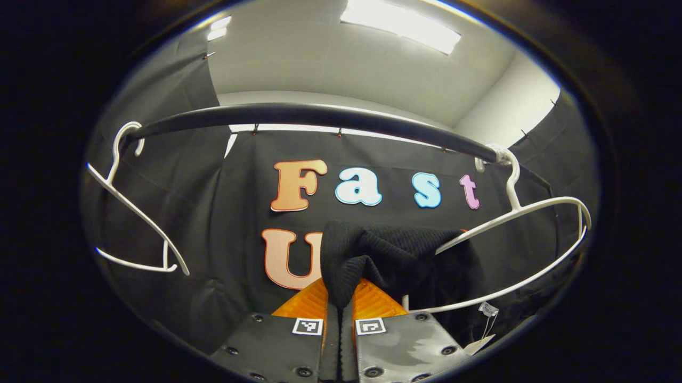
From where the picture was taken, pixel <219, 298> is about 17.5 in away.
In this image, the depth of pixel <254, 82> is roughly 58.6 in.
The vector from pixel <254, 82> to pixel <367, 146> has a length of 71.2 in.
